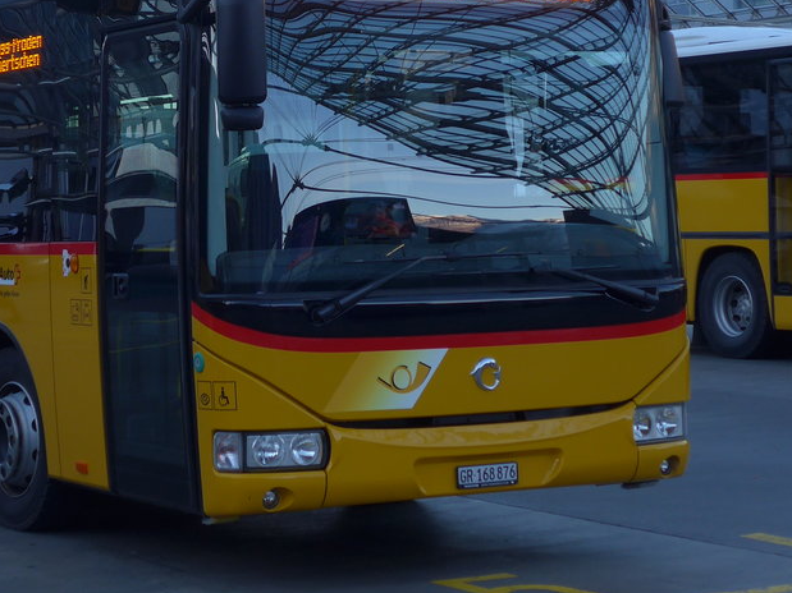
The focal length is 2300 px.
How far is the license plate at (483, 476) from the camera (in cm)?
991.6
